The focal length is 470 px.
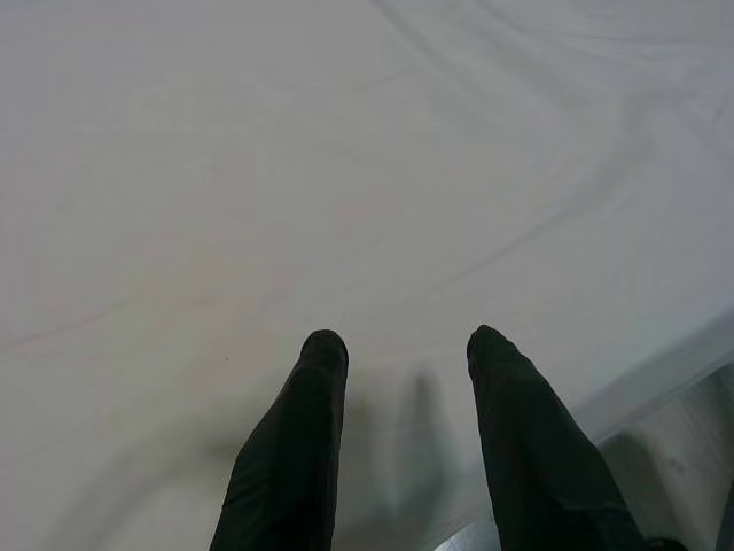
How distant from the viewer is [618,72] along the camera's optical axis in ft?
0.82

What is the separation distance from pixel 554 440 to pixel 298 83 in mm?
229

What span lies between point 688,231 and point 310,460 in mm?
218

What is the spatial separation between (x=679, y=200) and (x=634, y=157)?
0.096ft

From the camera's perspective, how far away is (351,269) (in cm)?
20.0

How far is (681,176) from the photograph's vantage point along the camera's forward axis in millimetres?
224

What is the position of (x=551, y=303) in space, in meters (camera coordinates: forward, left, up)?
(0.195, -0.076, -0.011)

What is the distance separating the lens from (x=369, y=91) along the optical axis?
0.801ft

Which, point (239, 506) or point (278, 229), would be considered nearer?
point (239, 506)

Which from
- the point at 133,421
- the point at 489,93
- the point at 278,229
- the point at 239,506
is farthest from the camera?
the point at 489,93

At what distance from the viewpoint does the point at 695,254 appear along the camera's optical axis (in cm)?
20.7

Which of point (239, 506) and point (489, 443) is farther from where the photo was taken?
point (489, 443)

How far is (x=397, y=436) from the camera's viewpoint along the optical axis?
0.17 m

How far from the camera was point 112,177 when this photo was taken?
0.22 m

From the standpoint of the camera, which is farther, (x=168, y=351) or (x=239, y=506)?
(x=168, y=351)

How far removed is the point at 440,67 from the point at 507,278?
0.13 m

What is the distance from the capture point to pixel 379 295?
195 mm

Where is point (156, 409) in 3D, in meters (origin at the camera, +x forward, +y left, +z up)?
(0.174, 0.081, -0.050)

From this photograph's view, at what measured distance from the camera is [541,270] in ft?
0.66

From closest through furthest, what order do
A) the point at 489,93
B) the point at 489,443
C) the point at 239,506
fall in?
1. the point at 239,506
2. the point at 489,443
3. the point at 489,93

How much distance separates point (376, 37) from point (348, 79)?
0.120 ft

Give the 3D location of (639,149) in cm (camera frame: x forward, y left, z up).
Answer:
(23.0, -13.4, 6.4)

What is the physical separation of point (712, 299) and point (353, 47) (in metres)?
0.22
